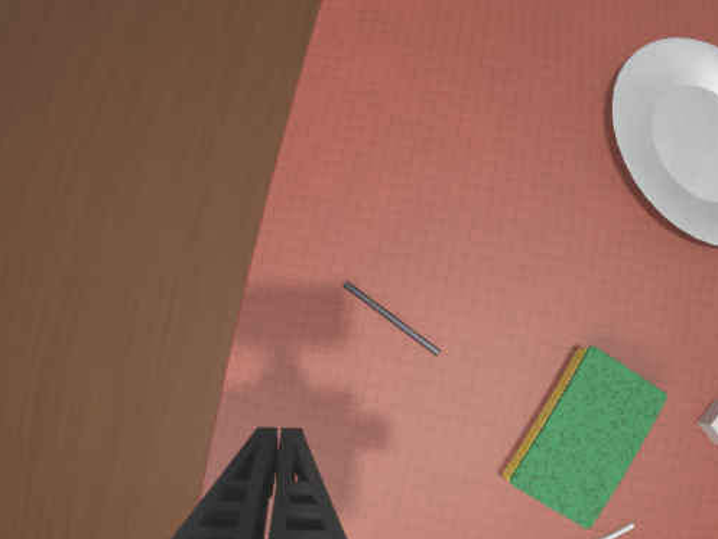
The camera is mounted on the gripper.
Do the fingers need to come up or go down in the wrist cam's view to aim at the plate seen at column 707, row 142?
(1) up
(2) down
(1) up
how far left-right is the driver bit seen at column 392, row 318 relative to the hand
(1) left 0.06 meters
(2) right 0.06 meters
(2) right 0.06 meters
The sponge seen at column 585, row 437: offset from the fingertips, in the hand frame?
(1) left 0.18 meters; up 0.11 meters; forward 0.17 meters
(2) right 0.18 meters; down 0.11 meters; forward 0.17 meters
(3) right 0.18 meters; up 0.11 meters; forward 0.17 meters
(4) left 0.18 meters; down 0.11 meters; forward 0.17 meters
(2) right 0.18 meters; down 0.11 meters; forward 0.17 meters
